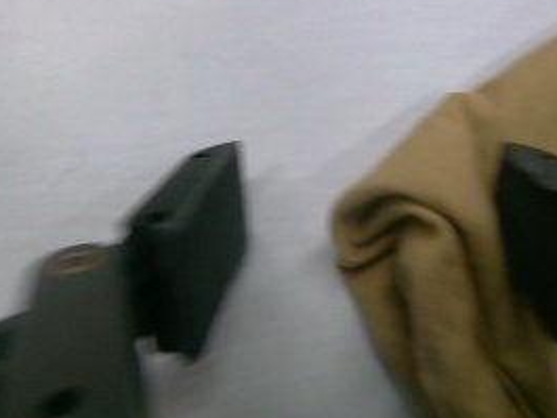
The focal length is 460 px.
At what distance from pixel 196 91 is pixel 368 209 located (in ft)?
0.20

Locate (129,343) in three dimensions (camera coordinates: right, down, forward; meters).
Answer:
(-0.020, 0.018, 0.063)

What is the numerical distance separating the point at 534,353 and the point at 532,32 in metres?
0.09

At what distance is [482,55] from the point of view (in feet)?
0.41

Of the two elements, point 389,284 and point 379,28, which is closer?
point 389,284

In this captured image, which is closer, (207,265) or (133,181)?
(207,265)

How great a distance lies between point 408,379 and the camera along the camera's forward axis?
0.09 meters

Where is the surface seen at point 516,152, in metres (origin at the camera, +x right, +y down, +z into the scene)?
(0.051, -0.012, 0.093)

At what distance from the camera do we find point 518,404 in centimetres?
8.4

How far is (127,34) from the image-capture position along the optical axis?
136mm

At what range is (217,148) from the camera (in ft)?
0.33

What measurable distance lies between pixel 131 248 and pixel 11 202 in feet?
0.19

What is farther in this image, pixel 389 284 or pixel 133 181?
pixel 133 181

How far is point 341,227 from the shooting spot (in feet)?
0.32

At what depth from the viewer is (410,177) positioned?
95 millimetres

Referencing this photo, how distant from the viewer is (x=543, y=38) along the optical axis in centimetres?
12.5

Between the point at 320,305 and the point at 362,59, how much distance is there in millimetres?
69
